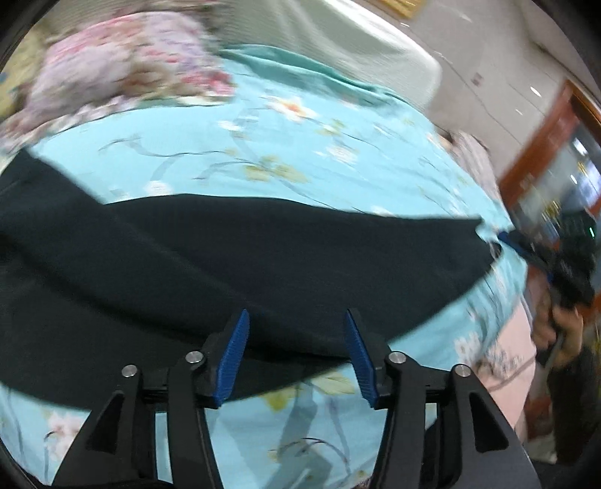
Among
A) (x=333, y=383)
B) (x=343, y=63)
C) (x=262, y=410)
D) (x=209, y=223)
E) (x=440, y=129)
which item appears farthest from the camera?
(x=440, y=129)

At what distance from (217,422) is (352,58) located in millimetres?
820

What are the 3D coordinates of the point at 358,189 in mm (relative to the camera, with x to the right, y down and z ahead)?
(92, -94, 320)

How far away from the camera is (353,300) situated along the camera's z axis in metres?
0.202

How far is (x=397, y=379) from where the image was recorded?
6.4 centimetres

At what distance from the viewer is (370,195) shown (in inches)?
12.60

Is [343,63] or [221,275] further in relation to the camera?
[343,63]

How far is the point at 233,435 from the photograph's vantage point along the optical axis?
0.120 meters

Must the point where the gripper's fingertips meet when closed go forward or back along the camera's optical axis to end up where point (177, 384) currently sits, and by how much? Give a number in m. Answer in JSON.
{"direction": "back", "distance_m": 0.072}

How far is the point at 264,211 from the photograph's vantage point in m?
0.210

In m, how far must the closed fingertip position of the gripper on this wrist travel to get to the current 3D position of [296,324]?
0.041

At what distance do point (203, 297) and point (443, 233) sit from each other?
34.4 centimetres

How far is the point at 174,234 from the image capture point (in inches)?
6.66

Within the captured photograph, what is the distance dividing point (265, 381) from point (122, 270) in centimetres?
13.0

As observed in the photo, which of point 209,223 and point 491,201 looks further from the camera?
point 491,201

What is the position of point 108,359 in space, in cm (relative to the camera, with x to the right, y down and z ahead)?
(-12.6, 7.1, 10.6)

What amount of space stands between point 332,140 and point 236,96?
203mm

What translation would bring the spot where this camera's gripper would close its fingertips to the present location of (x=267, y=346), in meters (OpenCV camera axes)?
(-0.020, 0.031, 0.026)

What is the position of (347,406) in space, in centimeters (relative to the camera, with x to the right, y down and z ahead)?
(4.2, 12.0, 15.3)

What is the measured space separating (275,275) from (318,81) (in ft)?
1.746

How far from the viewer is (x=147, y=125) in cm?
24.6

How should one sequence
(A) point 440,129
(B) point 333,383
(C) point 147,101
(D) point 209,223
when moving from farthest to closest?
1. (A) point 440,129
2. (C) point 147,101
3. (D) point 209,223
4. (B) point 333,383

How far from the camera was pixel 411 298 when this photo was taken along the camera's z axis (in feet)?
0.758

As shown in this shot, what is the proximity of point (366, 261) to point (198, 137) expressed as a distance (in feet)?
0.874

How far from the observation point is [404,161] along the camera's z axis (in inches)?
16.86

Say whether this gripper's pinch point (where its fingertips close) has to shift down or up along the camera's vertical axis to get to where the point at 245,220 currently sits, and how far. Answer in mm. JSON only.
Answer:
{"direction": "up", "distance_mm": 64}

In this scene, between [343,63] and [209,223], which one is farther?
[343,63]
